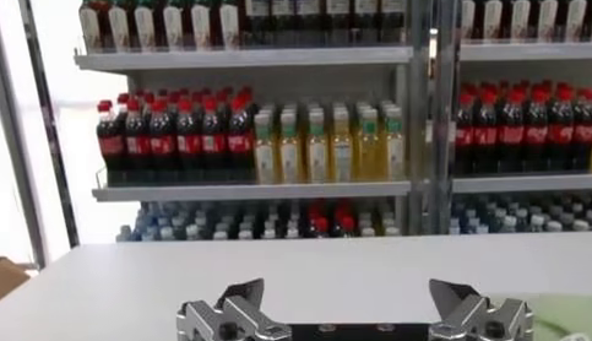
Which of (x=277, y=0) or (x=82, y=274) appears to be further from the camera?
(x=277, y=0)

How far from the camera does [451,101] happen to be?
0.964 metres

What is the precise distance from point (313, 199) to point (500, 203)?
24.60 inches

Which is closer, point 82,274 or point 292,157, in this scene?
point 82,274

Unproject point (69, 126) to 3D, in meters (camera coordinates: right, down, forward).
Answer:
(-0.961, -0.182, 1.790)

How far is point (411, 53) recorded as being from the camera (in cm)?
104.9

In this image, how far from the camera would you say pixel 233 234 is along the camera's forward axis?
1.244m

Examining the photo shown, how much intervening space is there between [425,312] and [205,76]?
1189 millimetres

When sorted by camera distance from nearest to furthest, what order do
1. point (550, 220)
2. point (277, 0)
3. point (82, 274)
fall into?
point (82, 274) < point (277, 0) < point (550, 220)

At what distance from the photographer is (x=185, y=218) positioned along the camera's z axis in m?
1.290

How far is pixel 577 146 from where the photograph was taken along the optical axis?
1.089m

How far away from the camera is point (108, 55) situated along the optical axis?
3.607 feet

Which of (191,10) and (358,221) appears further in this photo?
(358,221)

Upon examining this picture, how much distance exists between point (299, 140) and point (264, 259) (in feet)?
2.073

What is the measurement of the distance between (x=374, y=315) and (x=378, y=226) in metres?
0.848

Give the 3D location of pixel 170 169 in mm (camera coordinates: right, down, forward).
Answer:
(-351, 0, 1168)

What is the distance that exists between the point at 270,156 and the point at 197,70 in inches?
18.90

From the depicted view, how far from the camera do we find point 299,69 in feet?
4.578

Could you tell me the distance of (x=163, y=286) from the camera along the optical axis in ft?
1.629

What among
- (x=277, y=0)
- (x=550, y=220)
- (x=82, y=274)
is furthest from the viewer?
(x=550, y=220)

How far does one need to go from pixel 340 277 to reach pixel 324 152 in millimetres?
657

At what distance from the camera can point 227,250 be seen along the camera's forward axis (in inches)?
22.72

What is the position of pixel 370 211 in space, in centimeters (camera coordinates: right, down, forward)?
(25.0, 13.7, 133.0)
